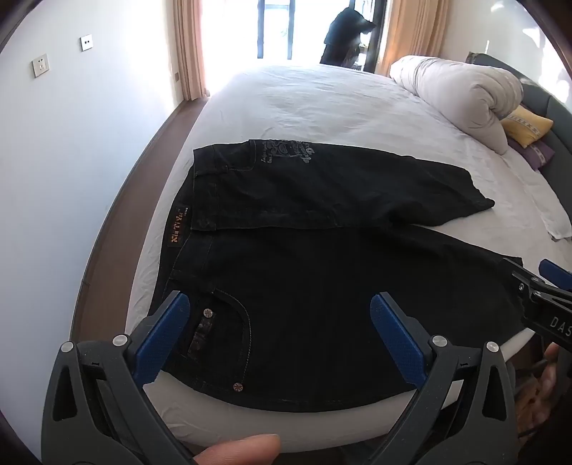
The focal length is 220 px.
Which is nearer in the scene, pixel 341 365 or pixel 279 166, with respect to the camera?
pixel 341 365

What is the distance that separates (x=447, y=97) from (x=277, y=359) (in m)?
1.440

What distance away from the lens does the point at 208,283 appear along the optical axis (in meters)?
0.282

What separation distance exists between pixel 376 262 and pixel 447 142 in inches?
31.64

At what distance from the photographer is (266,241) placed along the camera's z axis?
32.7 centimetres

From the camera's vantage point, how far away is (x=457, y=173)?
0.527m

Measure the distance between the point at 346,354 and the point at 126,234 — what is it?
1.456m

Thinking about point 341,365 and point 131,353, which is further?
point 341,365

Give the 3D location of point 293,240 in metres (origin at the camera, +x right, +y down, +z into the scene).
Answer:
(0.019, 0.011, 0.331)

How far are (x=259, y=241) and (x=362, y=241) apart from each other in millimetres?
163

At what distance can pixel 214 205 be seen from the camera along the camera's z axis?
356mm

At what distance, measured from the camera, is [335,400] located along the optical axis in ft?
0.669

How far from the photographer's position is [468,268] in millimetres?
317

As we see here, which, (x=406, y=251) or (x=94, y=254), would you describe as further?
(x=94, y=254)

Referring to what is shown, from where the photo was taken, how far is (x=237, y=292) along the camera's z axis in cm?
28.0

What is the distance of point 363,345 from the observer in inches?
9.64

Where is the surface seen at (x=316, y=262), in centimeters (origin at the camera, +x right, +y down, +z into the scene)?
(5.0, 4.3, 31.1)
